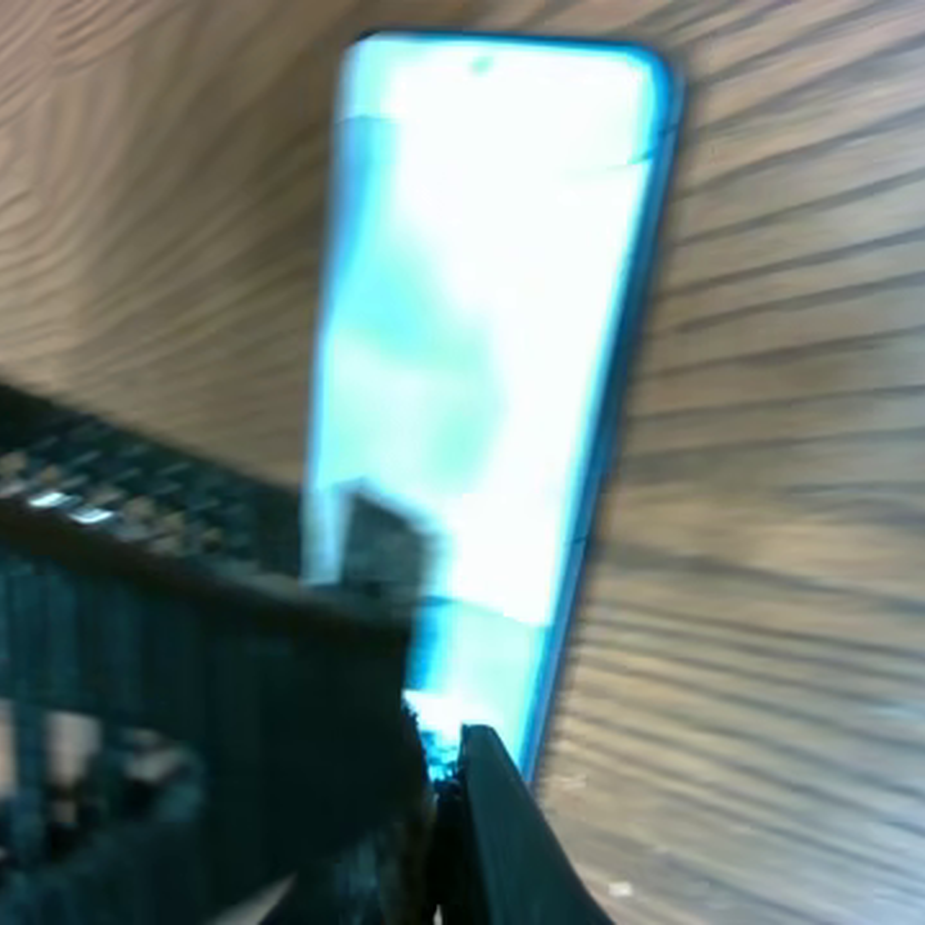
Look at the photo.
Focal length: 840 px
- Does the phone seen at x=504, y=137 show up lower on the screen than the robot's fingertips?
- No.
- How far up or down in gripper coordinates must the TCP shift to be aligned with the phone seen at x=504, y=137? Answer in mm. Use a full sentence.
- The up/down offset of the phone seen at x=504, y=137 from the tool axis, in the end effector's frame, is 61 millimetres up.
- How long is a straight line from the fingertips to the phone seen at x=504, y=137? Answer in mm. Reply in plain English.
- Straight-line range from the fingertips to the phone seen at x=504, y=137: 111 millimetres.
